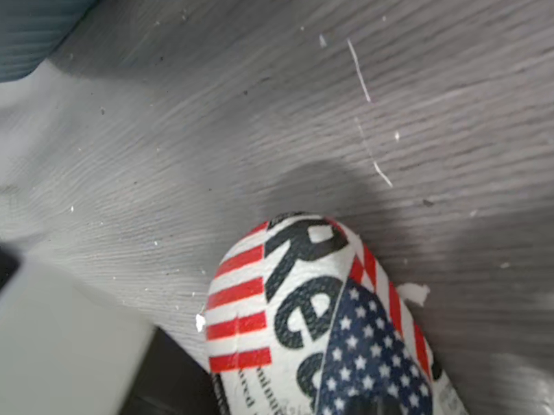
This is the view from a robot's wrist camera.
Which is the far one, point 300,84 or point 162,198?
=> Point 162,198
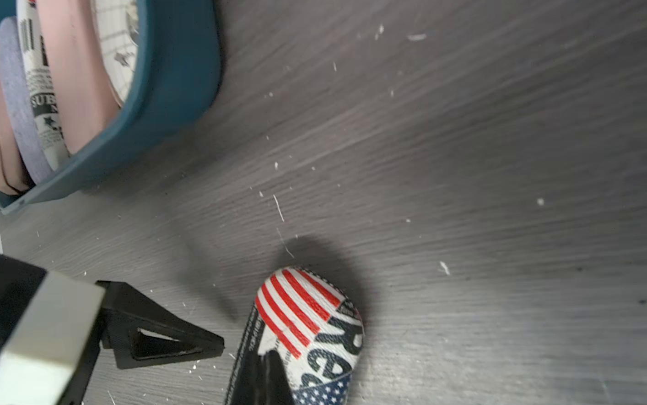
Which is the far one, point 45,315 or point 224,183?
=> Point 224,183
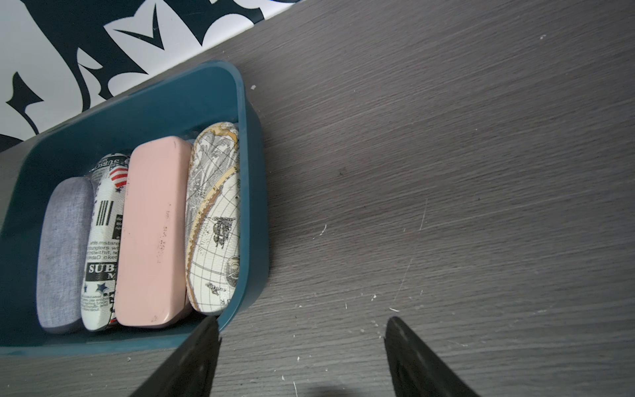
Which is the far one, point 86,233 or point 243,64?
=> Point 243,64
